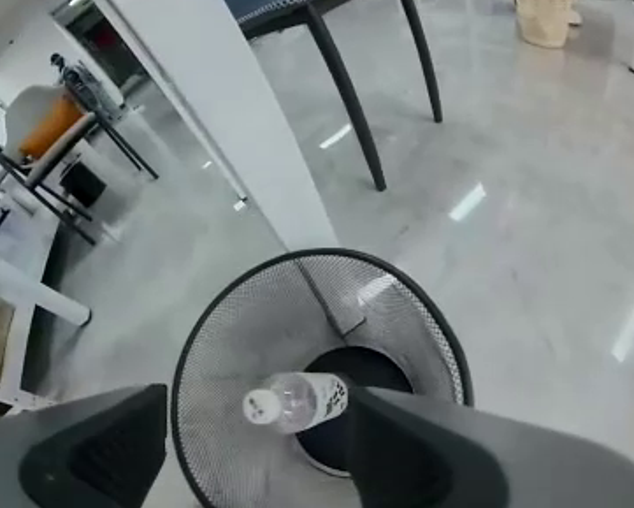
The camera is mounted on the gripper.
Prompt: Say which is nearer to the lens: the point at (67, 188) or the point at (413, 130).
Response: point at (413, 130)

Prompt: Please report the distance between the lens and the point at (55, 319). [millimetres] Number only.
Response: 767

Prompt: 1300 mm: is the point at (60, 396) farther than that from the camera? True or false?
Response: false

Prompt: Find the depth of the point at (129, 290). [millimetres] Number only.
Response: 727

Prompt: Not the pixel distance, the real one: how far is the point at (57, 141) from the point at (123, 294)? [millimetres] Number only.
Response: 817

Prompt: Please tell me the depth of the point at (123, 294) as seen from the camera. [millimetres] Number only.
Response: 727

